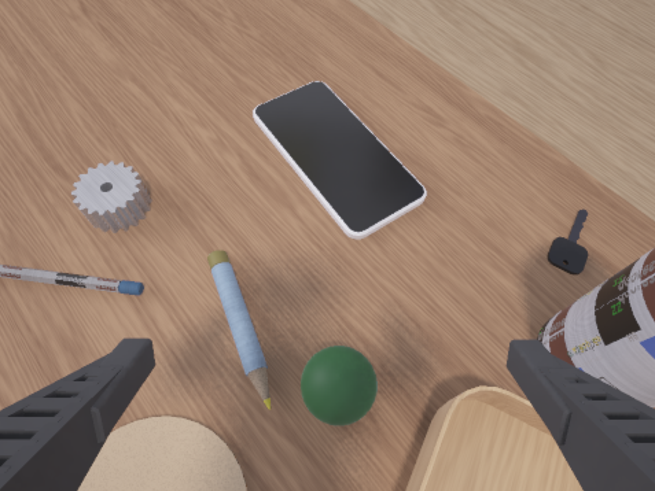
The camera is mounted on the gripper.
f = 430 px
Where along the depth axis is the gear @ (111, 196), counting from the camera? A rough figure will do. The depth is 29 cm.
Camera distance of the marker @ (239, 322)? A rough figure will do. Around 26 cm.
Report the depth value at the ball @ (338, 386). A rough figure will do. Roughly 22 cm from the viewpoint.
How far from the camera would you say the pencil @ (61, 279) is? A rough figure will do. About 28 cm.
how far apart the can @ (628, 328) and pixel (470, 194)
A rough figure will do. ~16 cm
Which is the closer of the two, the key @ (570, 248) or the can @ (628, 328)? Going with the can.
